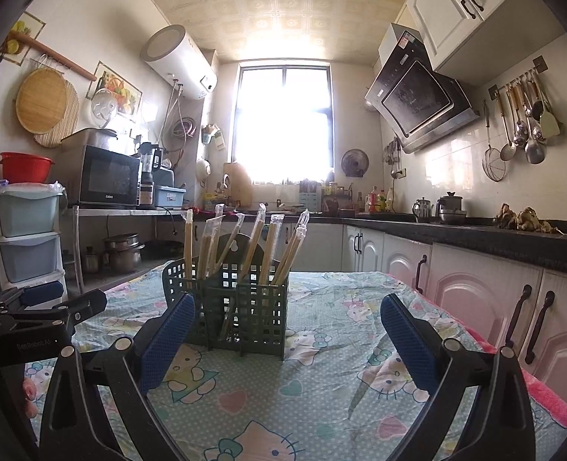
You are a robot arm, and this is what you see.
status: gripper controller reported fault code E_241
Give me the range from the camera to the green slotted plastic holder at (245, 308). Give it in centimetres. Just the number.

28.1

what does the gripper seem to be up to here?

it looks like it's about to handle the wrapped utensils in the slotted basket.

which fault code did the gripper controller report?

fault code E_241

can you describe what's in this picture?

a kitchen seen from a low angle, with a dark green slotted basket of plastic-wrapped utensils on a table covered in a cartoon cat print cloth, and cabinets, a microwave and a range hood around it.

